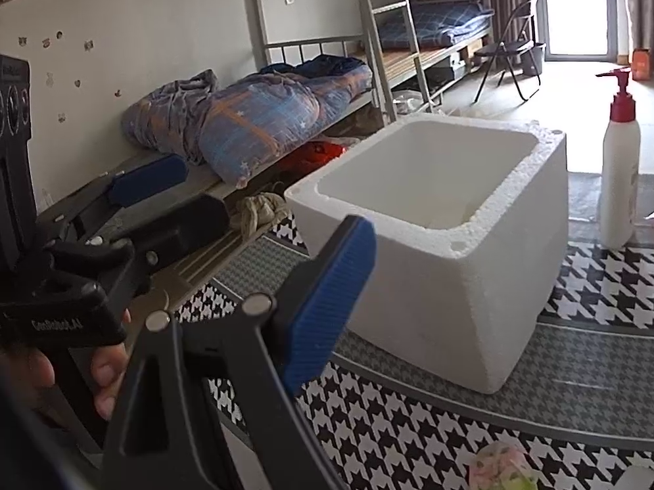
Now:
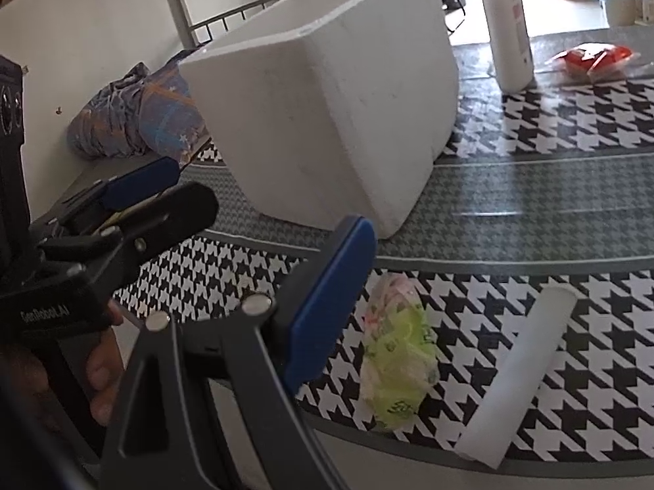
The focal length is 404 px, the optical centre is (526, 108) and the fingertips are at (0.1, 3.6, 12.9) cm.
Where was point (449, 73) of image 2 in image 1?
[563, 237]
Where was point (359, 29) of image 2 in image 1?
[506, 233]
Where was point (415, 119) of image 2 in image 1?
[530, 290]
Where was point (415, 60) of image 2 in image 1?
[541, 242]
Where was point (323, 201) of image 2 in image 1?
[432, 355]
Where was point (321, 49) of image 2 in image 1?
[474, 267]
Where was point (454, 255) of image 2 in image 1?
[553, 421]
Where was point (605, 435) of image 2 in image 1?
out of view
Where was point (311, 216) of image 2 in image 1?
[412, 357]
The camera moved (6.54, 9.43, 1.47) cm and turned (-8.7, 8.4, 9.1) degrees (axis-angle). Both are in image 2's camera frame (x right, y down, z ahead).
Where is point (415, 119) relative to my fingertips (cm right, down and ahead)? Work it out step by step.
Match in image 1: (530, 290)
Lens distortion: too large to triangulate
Estimated depth ≈ 30.8 cm
Right of the camera ≈ -8.7 cm
Down from the camera ≈ 0.8 cm
From the fingertips = (right, down, depth) - fingertips = (-8.7, 0.8, 30.8) - (0.1, 3.6, 12.9) = (-8.8, -2.8, 17.9) cm
Would the fingertips close on that exact spot? no
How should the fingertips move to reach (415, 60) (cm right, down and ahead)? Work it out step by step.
Match in image 1: (541, 242)
Lens distortion: small
Corrected for the turn = (541, 242) rotated by (8.7, -8.4, -9.1) degrees = (498, 178)
Parallax in y = 178 - 60 = 118 px
Pixels from centre = 178 - 108 = 70 px
Depth = (focal length * move down - pixels from centre * move ahead) / parallax = (404 * 9.43 - 70 * 1.47) / 118 = (3809.72 - 102.9) / 118 = 3706.82 / 118 = 31.4 cm
Right of the camera ≈ -8.9 cm
Down from the camera ≈ -3.9 cm
From the fingertips = (right, down, depth) - fingertips = (-8.9, -3.9, 31.4) - (0.1, 3.6, 12.9) = (-9.0, -7.5, 18.5) cm
Would the fingertips close on that exact spot? no
